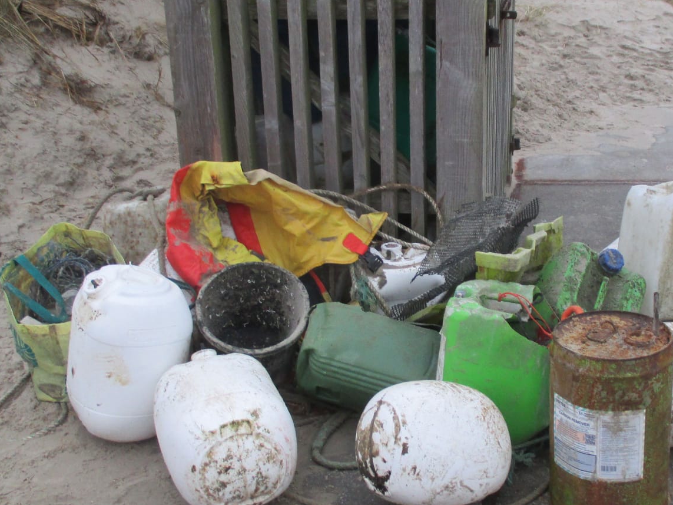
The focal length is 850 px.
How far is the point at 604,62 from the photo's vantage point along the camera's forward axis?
28.9ft

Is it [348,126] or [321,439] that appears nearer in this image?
[321,439]

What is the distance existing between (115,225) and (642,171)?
12.3ft

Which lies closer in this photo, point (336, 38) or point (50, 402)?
point (50, 402)

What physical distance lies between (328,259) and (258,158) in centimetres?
91

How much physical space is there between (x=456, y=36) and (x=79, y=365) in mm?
2126

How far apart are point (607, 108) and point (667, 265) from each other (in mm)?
5027

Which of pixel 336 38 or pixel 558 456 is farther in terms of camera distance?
pixel 336 38

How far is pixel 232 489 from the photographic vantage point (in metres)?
2.53

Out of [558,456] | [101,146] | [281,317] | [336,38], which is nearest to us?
[558,456]

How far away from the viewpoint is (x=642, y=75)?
8678 mm

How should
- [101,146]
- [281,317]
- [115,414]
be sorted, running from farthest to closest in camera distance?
[101,146] > [281,317] > [115,414]

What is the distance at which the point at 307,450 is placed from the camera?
3029 millimetres

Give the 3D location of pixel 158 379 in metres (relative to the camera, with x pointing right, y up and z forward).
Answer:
(-0.62, -0.44, 3.00)

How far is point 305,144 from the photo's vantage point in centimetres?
420

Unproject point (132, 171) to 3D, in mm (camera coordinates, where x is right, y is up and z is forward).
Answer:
(-1227, 484, 5305)

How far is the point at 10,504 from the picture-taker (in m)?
2.83

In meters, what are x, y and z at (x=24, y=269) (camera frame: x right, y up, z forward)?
(-1.24, -0.07, 3.53)

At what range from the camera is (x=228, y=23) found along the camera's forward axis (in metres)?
4.16

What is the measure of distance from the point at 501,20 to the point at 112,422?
2.91m

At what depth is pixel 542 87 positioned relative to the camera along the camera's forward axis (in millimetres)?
7935

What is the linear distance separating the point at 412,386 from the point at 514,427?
0.44m

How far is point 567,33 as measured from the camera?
30.3 ft
